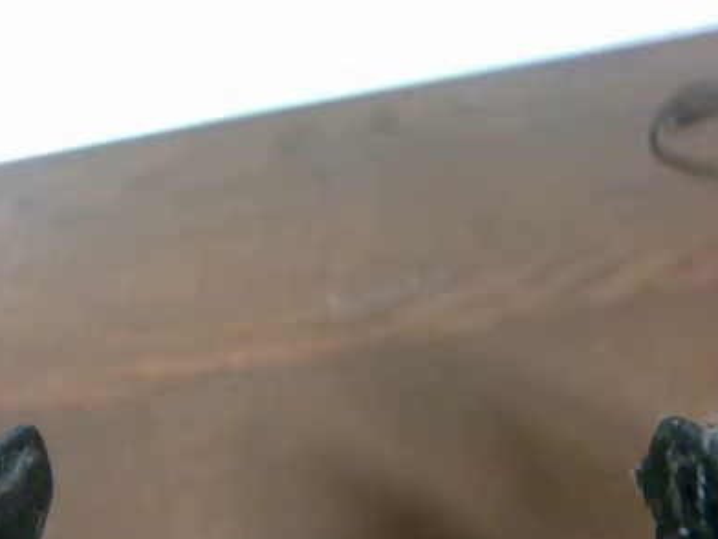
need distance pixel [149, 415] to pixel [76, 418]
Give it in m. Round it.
0.04 metres

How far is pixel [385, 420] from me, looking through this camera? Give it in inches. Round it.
12 inches

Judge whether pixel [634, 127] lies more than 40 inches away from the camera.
no

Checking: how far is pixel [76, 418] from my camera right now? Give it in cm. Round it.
33 centimetres

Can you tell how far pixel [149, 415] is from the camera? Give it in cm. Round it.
32 centimetres

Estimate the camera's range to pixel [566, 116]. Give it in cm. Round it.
52 centimetres

